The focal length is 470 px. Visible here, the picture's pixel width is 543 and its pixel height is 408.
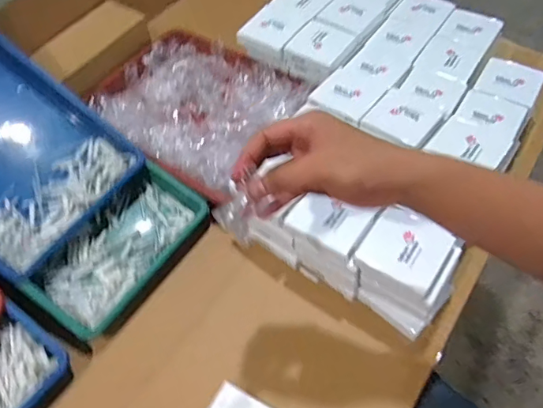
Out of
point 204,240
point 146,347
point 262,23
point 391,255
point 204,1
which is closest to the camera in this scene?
point 391,255

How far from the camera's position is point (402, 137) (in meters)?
0.635

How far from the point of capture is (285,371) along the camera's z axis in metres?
0.565

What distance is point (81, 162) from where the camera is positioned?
0.669 m

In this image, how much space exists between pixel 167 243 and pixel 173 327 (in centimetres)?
11.7

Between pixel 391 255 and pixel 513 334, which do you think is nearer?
pixel 391 255

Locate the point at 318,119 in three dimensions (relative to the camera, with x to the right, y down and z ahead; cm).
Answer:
(3.9, -7.1, 40.0)

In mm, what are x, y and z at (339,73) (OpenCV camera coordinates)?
(103, -196, 720)

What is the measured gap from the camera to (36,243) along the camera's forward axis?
60.5 centimetres

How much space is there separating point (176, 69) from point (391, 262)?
0.518 m

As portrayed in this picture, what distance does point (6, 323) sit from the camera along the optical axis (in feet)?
1.872

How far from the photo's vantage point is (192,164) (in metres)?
0.709

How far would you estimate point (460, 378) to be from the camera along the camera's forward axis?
132.6 cm

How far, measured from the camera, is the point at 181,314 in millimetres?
604

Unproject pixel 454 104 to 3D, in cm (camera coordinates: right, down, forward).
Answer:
(26.0, -14.1, 68.3)

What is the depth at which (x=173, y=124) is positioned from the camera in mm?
774

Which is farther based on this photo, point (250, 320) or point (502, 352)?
point (502, 352)

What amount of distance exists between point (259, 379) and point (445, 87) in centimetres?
48.5

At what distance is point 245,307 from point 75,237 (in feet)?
0.834

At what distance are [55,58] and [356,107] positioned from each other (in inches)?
19.16

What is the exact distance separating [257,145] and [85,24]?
1.783 ft

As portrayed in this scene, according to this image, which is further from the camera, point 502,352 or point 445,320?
point 502,352

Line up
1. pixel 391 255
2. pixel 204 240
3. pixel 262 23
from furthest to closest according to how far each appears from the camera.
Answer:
pixel 262 23, pixel 204 240, pixel 391 255
